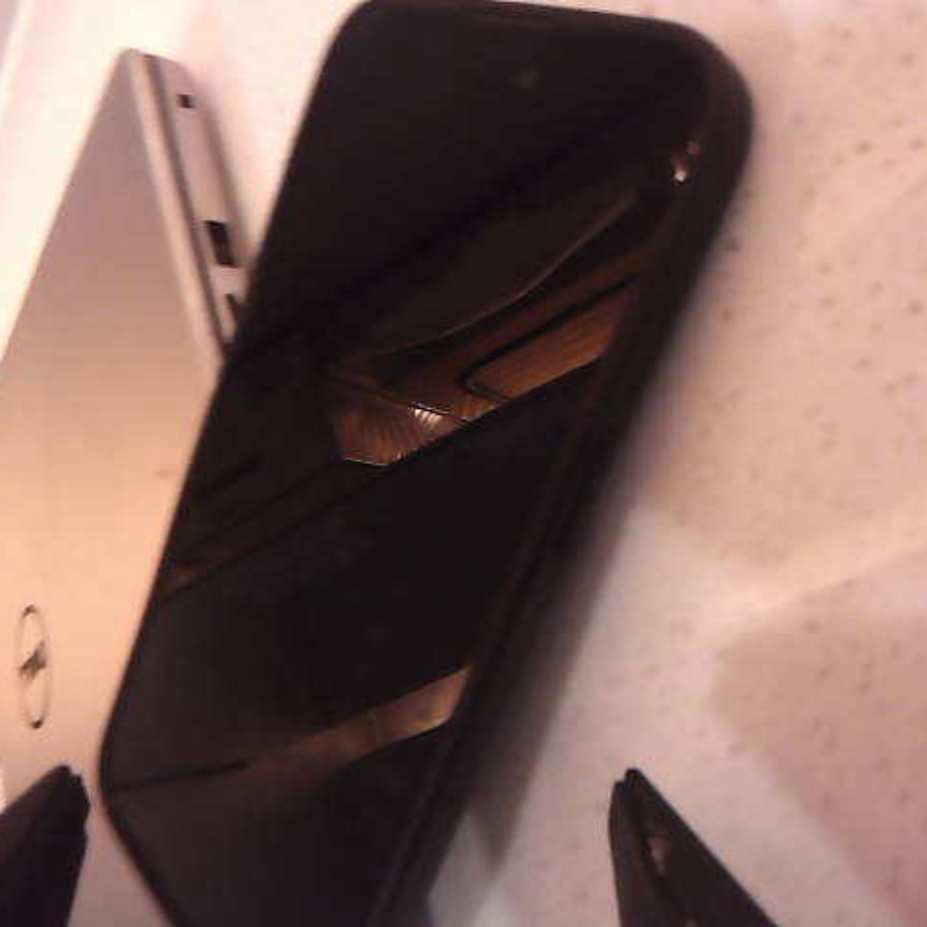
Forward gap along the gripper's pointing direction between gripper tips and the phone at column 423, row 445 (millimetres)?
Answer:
53mm.
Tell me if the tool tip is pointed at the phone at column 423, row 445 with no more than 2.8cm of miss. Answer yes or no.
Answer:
Yes.
